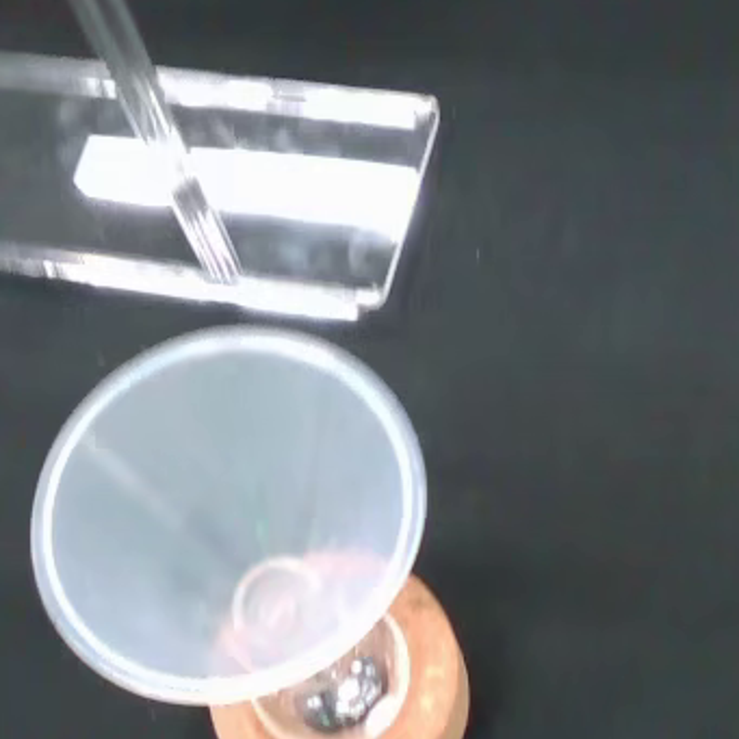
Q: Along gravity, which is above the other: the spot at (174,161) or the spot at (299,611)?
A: the spot at (299,611)
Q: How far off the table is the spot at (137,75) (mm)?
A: roughly 91 mm
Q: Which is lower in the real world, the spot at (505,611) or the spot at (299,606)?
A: the spot at (505,611)
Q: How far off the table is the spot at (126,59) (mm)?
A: roughly 100 mm
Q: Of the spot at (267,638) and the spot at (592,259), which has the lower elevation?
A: the spot at (592,259)
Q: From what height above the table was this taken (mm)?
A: roughly 418 mm
